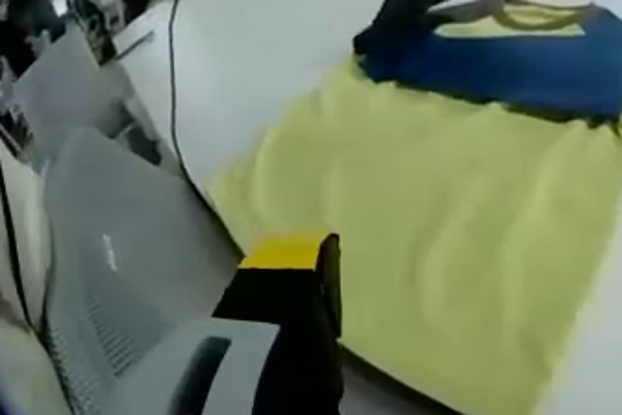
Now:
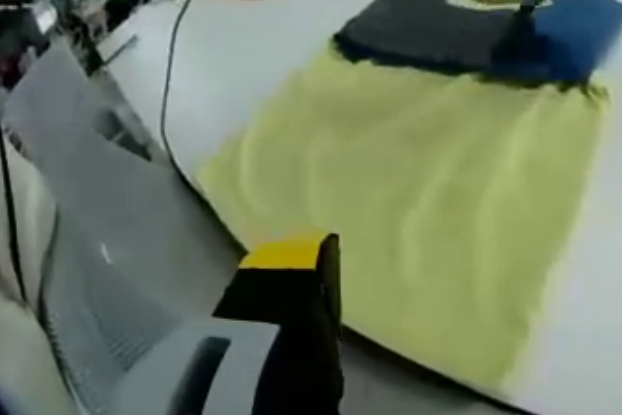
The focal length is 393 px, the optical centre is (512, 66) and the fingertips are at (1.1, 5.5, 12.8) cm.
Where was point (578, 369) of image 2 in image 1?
[598, 412]
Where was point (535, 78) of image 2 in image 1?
[565, 112]
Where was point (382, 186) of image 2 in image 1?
[404, 216]
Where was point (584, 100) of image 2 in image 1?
[613, 138]
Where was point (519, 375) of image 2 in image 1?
out of view
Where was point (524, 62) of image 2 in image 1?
[554, 93]
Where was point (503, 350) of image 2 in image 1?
[525, 394]
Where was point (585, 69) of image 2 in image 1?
[616, 105]
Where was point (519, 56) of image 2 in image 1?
[548, 87]
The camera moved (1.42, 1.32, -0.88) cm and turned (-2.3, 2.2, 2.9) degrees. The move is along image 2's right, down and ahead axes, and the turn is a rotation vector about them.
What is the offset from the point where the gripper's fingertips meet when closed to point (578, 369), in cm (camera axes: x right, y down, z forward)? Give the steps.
In image 1: (598, 412)
Lens distortion: too large to triangulate
Depth by eye ≈ 15.8 cm
Right of the camera ≈ 3.5 cm
Down from the camera ≈ 15.9 cm
Offset = (right, down, depth) - fingertips = (3.5, 15.9, 15.8) - (1.1, 5.5, 12.8) = (2.4, 10.4, 3.0) cm
Between the fingers? no
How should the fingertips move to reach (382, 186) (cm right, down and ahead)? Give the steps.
In image 1: (404, 216)
Lens distortion: too large to triangulate
Depth by eye ≈ 27.9 cm
Right of the camera ≈ -10.0 cm
Down from the camera ≈ 9.2 cm
Offset = (right, down, depth) - fingertips = (-10.0, 9.2, 27.9) - (1.1, 5.5, 12.8) = (-11.1, 3.7, 15.1) cm
Between the fingers? no
